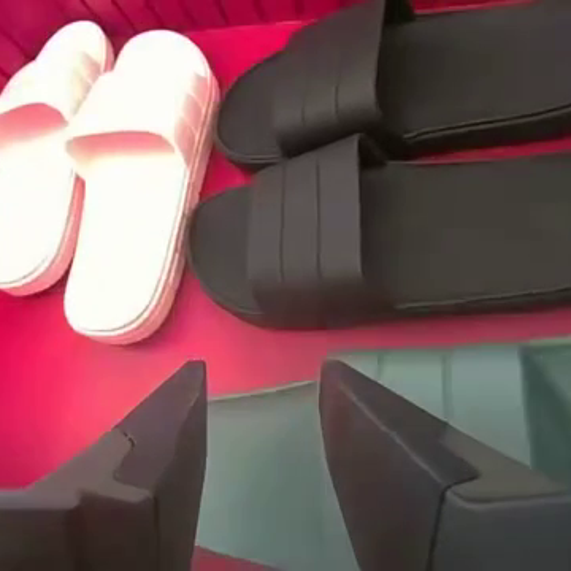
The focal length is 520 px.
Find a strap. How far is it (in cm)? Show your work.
Pixel: (305, 235)
Edges: (314, 151), (316, 326)
Apparent size = √((316 − 314)² + (326 − 151)²) = 175 px
True size ≈ 9.5 cm
Depth = focal length × true size ÷ apparent size = 520 × 9.5 ÷ 175 = 28.2 cm
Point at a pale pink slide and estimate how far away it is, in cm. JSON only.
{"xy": [138, 141], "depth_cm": 36.2}
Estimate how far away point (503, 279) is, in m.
0.237
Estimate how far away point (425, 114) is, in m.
0.280
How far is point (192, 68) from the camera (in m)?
0.369
